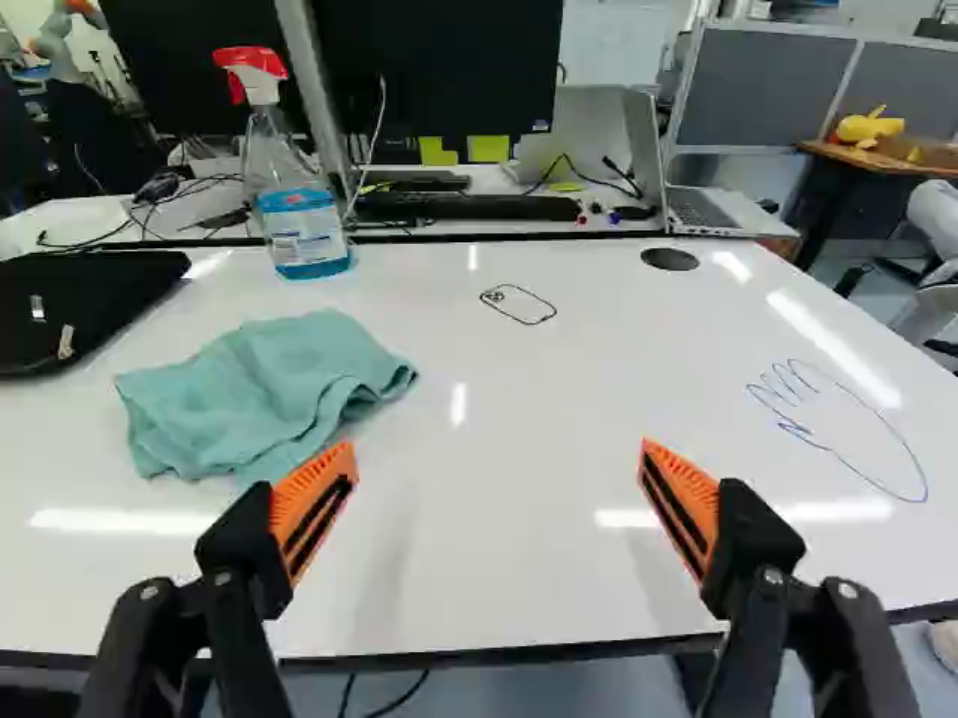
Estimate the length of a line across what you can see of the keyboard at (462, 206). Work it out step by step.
Real span ≈ 43.3 cm
Opposite edges: (356, 206), (580, 207)
Span in pixels = √((580 − 356)² + (207 − 206)²) = 224 px
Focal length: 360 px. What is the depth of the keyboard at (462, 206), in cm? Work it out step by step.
Distance from the camera = focal length × real span / span in pixels = 360 × 43.3 / 224 = 69.6 cm
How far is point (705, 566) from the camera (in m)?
0.123
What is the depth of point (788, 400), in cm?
33.5
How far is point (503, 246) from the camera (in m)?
0.624
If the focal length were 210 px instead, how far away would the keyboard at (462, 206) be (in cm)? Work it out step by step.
Distance from the camera = focal length × real span / span in pixels = 210 × 43.3 / 224 = 40.6 cm
